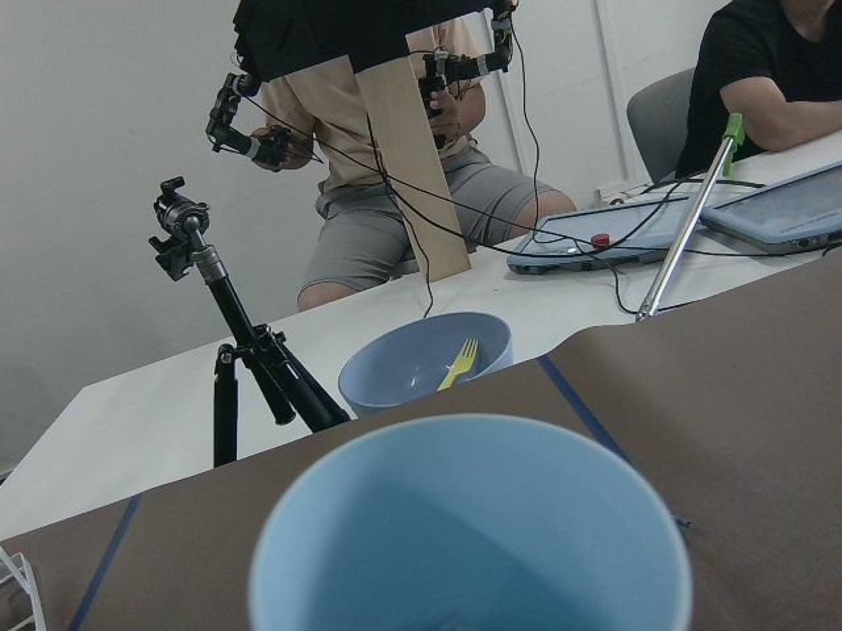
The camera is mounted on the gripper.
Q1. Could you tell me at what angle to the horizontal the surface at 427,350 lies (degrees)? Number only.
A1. 54

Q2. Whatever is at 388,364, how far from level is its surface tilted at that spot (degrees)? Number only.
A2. 58

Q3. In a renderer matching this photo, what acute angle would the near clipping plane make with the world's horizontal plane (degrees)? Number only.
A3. 68

